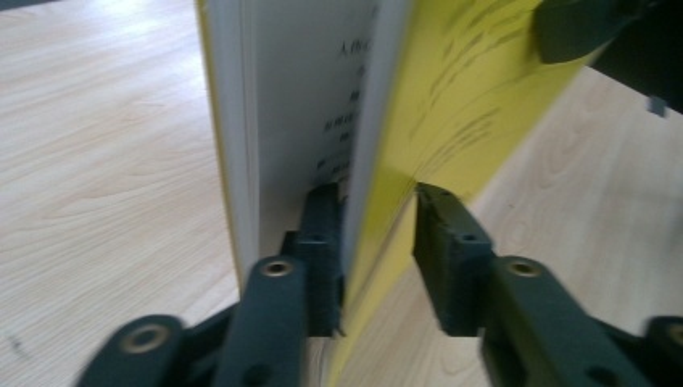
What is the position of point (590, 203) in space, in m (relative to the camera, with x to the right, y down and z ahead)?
(0.226, 0.010, 0.312)

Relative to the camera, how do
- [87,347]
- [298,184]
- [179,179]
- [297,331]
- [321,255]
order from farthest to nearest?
[179,179] > [87,347] > [298,184] > [321,255] > [297,331]

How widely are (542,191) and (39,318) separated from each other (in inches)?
14.41

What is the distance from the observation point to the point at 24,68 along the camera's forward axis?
27.9 cm

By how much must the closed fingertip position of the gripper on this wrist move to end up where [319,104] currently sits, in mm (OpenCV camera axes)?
(-16, -31, -17)

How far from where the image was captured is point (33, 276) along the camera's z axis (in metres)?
0.188

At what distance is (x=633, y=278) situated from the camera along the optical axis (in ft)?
0.887

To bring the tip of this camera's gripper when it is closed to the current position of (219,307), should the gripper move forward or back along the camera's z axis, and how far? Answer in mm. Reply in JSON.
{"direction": "forward", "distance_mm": 85}

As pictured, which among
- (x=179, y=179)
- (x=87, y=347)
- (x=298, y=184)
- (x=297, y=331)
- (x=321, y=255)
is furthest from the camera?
(x=179, y=179)

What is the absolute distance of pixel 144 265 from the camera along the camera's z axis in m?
0.203

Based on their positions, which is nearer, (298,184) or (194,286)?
(298,184)

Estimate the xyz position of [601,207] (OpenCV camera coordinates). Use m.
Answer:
(0.237, 0.013, 0.314)

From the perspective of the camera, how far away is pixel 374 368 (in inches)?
7.64

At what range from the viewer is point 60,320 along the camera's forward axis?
0.178m

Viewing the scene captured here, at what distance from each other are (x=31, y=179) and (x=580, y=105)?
1.754 feet

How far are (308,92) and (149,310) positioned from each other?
0.164m

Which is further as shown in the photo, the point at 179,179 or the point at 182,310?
the point at 179,179

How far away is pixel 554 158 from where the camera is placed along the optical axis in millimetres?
343

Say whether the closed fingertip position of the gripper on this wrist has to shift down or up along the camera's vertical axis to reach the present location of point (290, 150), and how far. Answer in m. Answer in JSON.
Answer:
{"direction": "up", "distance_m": 0.019}

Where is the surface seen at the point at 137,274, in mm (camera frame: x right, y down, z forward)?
(-117, 47, 199)

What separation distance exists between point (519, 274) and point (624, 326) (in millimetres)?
252

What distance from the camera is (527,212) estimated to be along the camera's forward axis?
29.1 centimetres

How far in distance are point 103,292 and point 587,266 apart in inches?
13.03

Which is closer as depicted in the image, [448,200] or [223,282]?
[448,200]

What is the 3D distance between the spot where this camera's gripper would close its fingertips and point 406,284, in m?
0.133

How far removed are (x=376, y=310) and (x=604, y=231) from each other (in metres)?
0.223

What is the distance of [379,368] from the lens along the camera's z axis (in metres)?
0.195
